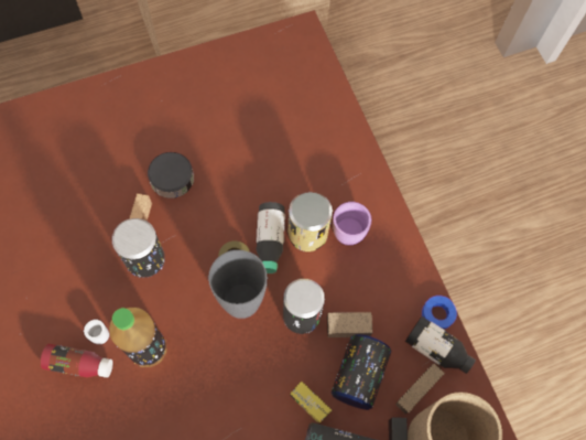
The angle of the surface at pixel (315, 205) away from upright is 90°.
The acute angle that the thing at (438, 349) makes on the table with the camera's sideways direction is 35°.
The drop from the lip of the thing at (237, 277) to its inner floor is 13.4 centimetres.
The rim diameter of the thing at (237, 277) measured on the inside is 9.1 centimetres.
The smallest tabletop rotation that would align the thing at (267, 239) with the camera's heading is 1°.
